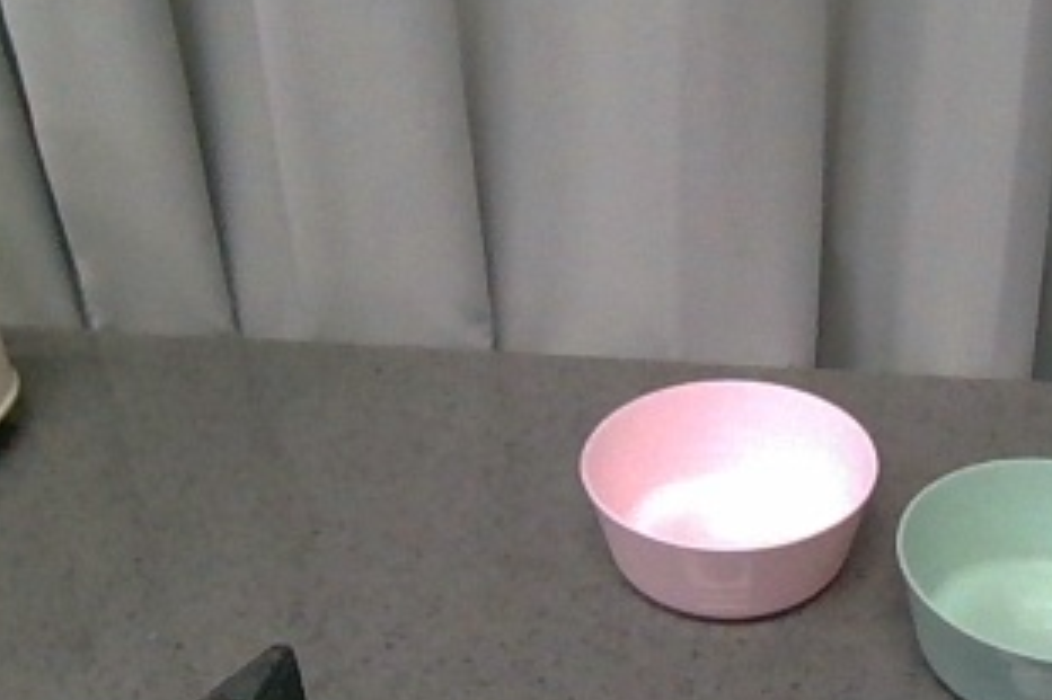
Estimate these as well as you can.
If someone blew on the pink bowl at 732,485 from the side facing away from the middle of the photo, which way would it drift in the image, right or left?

left

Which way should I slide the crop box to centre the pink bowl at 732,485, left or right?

right

